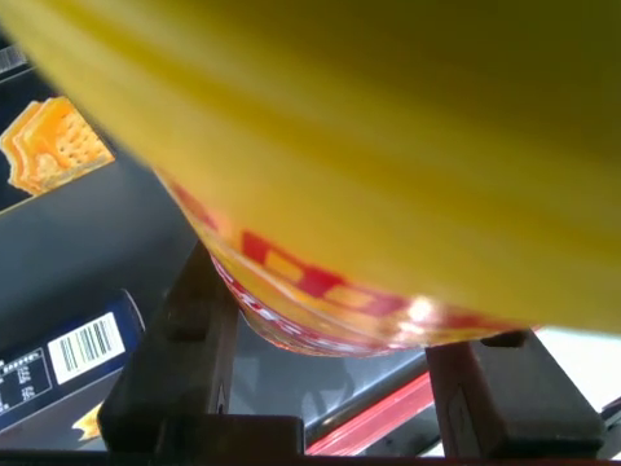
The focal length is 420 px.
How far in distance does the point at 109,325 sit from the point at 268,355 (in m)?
0.108

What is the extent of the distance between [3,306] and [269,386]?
210 mm

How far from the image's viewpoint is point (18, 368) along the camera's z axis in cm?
17.9

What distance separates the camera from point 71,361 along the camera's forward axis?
0.593ft

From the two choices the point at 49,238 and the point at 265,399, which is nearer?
the point at 265,399

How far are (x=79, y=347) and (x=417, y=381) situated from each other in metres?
0.198

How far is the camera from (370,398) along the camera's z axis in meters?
0.269

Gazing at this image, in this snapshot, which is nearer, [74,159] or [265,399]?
[265,399]

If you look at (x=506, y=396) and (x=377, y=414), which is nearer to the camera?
(x=506, y=396)

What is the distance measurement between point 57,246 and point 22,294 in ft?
0.140

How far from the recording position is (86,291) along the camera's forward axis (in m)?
0.307

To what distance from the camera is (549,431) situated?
6.7 cm

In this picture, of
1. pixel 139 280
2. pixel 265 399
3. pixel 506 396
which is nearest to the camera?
pixel 506 396

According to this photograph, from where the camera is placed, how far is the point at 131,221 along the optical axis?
32.4cm

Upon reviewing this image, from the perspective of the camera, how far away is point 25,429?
0.178m

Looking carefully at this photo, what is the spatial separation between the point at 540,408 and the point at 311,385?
0.209 metres

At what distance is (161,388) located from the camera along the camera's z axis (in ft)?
0.232

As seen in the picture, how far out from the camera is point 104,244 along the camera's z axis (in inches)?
12.50

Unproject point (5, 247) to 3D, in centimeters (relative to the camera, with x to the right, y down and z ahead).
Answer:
(-23.3, 1.1, 30.8)

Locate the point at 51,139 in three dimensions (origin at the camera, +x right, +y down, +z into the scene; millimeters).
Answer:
(-184, -66, 289)

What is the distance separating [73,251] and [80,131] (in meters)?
0.091

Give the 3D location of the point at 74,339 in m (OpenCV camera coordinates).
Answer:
(-0.107, 0.048, 0.184)

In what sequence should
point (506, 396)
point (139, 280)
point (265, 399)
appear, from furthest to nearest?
point (139, 280)
point (265, 399)
point (506, 396)
